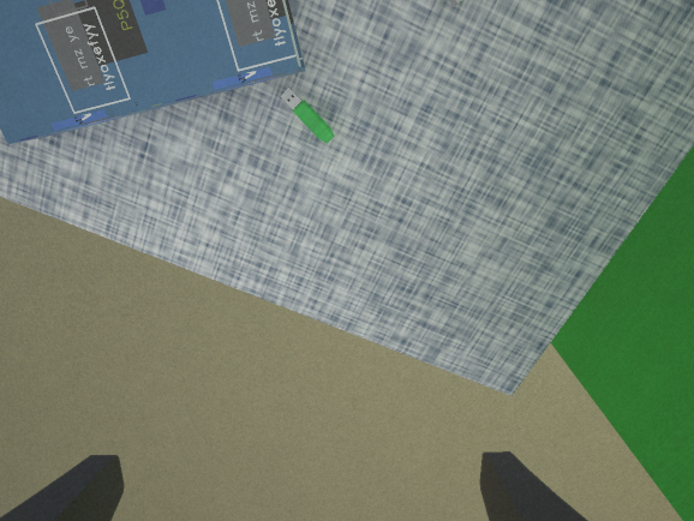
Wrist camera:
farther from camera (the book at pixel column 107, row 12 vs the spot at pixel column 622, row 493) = spot at pixel column 622, row 493
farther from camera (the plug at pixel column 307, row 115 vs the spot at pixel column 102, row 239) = spot at pixel column 102, row 239
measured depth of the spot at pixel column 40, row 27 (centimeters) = 23.8
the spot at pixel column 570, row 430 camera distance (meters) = 1.415
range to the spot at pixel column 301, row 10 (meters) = 0.264
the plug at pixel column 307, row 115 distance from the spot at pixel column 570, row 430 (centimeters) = 149.9
